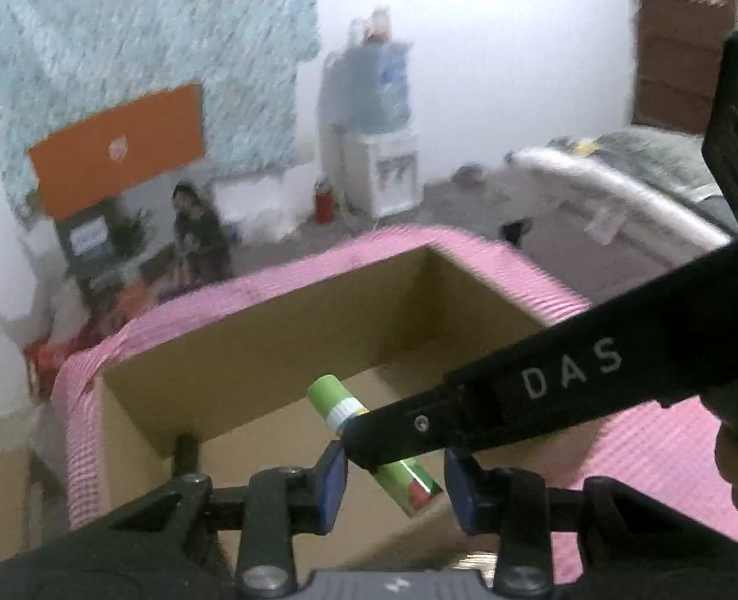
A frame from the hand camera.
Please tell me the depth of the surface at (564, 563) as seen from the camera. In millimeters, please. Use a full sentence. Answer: In this image, the depth of the surface at (564, 563) is roughly 236 mm.
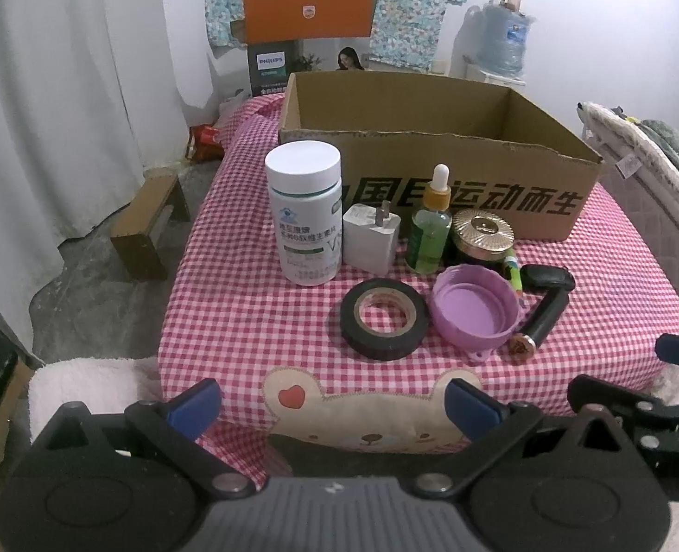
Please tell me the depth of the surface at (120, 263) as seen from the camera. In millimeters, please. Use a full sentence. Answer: In this image, the depth of the surface at (120, 263) is roughly 975 mm.
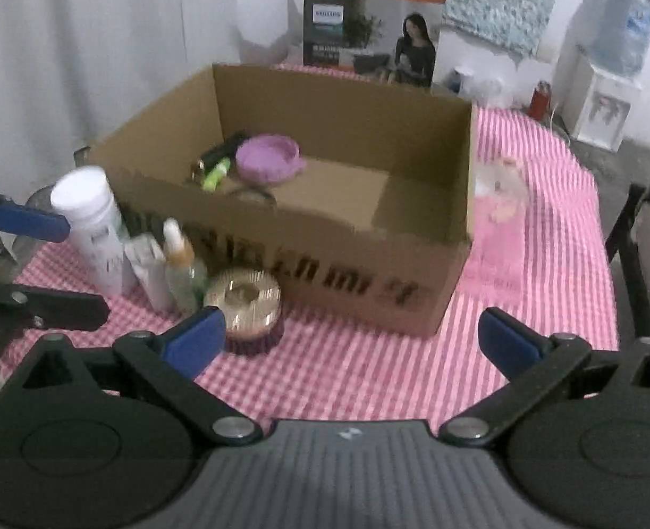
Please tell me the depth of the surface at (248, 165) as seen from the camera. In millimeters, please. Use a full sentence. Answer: In this image, the depth of the surface at (248, 165) is roughly 457 mm.
